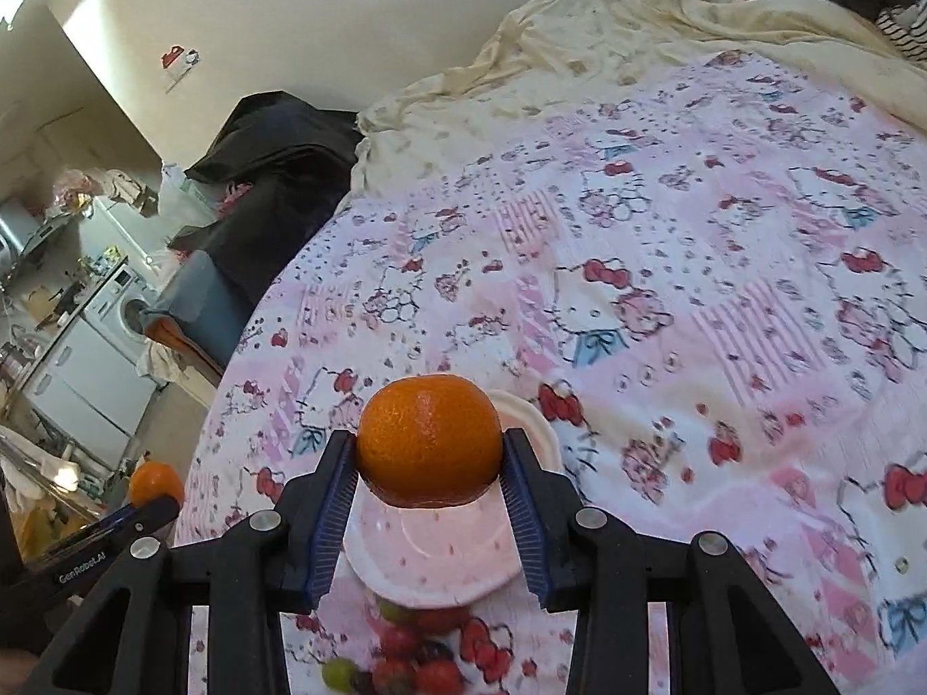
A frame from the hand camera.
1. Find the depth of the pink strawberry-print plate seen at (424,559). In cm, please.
30.7 centimetres
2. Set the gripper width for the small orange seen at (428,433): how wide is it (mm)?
39 millimetres
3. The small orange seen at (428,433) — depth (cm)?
10.5 centimetres
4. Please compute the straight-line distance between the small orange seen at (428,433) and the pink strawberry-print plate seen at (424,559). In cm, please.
25.7 centimetres
